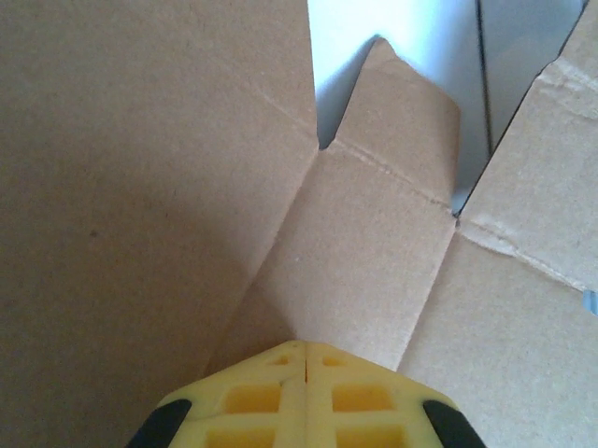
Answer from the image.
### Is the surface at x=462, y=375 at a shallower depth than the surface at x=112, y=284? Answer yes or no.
no

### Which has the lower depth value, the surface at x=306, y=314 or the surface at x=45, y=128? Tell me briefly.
The closer one is the surface at x=45, y=128.

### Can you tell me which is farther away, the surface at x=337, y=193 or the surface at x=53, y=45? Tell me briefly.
The farther one is the surface at x=337, y=193.

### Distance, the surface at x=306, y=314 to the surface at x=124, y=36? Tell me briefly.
Best guess: 3.3 inches.

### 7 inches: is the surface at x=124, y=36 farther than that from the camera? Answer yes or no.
no

